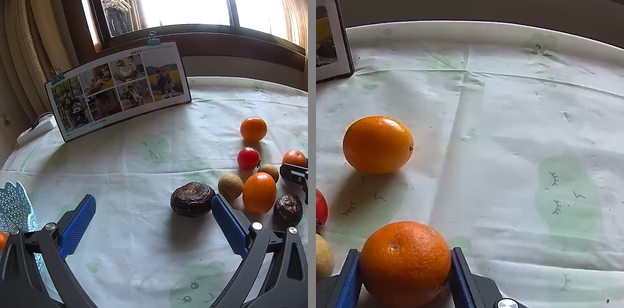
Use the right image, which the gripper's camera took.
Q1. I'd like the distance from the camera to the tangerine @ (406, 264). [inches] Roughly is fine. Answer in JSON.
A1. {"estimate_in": 4}

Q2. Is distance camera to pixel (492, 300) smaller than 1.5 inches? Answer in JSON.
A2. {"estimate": false}

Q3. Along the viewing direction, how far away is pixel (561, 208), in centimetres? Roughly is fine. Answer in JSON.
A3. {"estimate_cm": 15}

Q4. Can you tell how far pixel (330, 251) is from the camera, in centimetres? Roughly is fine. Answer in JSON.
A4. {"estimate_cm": 11}

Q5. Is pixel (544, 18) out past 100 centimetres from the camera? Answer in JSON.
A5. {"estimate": false}

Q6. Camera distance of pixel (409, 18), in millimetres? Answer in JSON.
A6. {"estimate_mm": 573}

